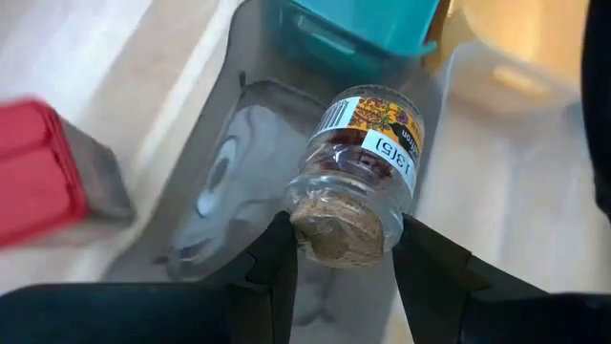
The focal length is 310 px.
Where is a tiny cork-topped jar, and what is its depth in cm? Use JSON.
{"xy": [361, 170], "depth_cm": 8.8}
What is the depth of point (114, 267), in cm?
21.2
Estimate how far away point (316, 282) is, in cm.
23.7
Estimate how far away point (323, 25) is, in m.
0.195
